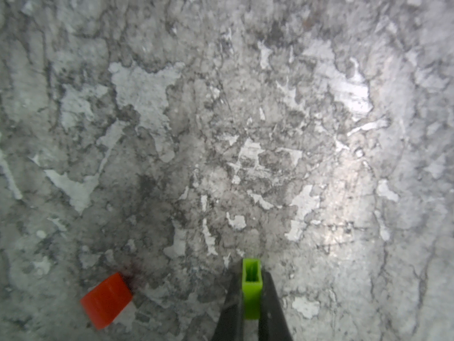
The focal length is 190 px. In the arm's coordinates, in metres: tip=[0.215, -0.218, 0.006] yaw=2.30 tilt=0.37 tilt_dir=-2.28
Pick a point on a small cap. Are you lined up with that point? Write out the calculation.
Small cap: at (103, 302)
Where the gripper would land: (247, 281)
Offset right in the picture ≈ -0.066 m
Offset up in the picture ≈ -0.004 m
Picture right, in the arm's axes = (cos(yaw), sin(yaw)) = (cos(2.30), sin(2.30)) = (-0.666, 0.746)
Picture up, in the arm's axes = (-sin(yaw), cos(yaw)) = (-0.746, -0.666)
Move = offset right × picture right + offset up × picture up = -0.066 × (-0.666, 0.746) + (-0.004) × (-0.746, -0.666) = (0.047, -0.047) m
Target = tip + move = (0.215, -0.218) + (0.047, -0.047) = (0.262, -0.265) m
Distance to move = √(0.047² + (-0.047)²) = 0.066 m
Lined up (within 0.02 m)? 0.066 ≥ 0.02, so no
